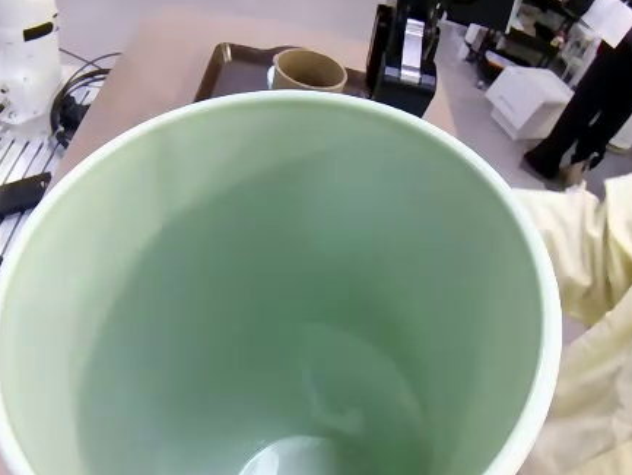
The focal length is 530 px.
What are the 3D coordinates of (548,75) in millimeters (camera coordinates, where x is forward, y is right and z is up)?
(2624, 1269, 903)

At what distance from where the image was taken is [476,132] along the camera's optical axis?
8.471 feet

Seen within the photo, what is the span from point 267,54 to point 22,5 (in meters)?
0.430

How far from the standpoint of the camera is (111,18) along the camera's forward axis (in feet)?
8.331

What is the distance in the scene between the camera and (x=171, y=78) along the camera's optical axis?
0.818 meters

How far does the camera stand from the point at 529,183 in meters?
2.425

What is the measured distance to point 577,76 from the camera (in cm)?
309.6

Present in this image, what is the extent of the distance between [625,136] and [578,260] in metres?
3.006

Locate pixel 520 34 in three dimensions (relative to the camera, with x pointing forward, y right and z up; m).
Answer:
(2.664, 1.141, 1.145)

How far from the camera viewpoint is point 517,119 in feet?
8.381

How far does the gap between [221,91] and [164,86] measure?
0.301 feet

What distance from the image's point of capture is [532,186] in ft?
7.933

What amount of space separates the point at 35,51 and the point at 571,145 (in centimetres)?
235.4

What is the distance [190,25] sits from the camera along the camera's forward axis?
94.3 centimetres

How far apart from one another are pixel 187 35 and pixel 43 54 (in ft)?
0.874

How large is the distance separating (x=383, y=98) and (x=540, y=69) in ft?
10.104

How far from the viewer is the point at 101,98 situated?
75.2 cm

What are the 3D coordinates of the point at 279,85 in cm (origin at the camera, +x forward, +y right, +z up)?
(59.8, -4.0, 17.7)
